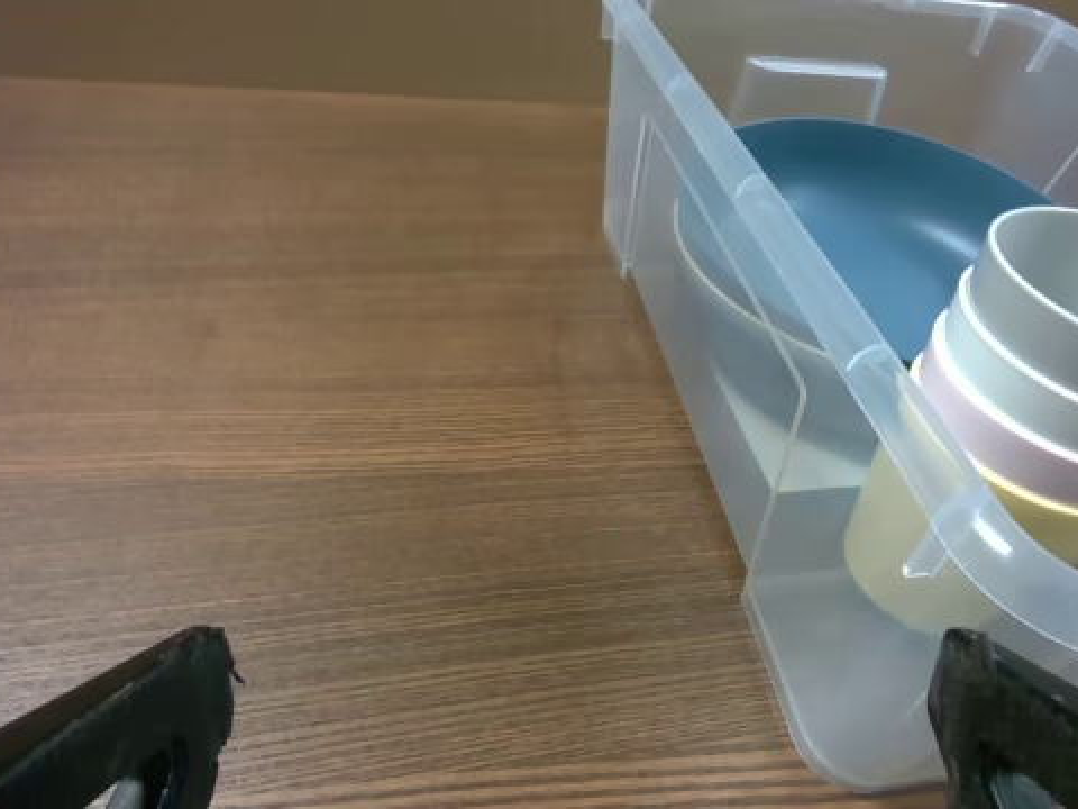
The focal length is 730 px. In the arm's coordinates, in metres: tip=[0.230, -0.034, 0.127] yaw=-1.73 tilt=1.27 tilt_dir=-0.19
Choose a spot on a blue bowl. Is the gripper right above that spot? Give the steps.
Blue bowl: at (894, 198)
Going straight down, the gripper lands: below the image
Gap right in the image ≈ 0.182 m
Gap up in the image ≈ 0.329 m
Image right, in the arm's axes = (cos(yaw), sin(yaw)) = (cos(-1.73), sin(-1.73)) = (-0.159, -0.987)
Image up, in the arm's axes = (-sin(yaw), cos(yaw)) = (0.987, -0.159)
Move = gap right × image right + gap up × image up = 0.182 × (-0.159, -0.987) + 0.329 × (0.987, -0.159) = (0.296, -0.232) m
New position = tip + move = (0.230, -0.034) + (0.296, -0.232) = (0.526, -0.266) m
Distance to move = √(0.296² + (-0.232)²) = 0.376 m
Lined up (within 0.02 m)? 0.376 ≥ 0.02, so no
